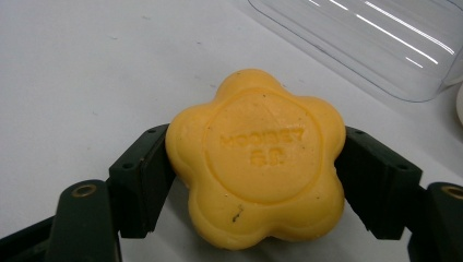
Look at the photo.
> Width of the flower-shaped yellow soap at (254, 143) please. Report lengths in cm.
I'd put it at 5.1 centimeters.
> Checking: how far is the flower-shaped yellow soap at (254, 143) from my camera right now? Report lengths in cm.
Looks like 7.5 centimeters.
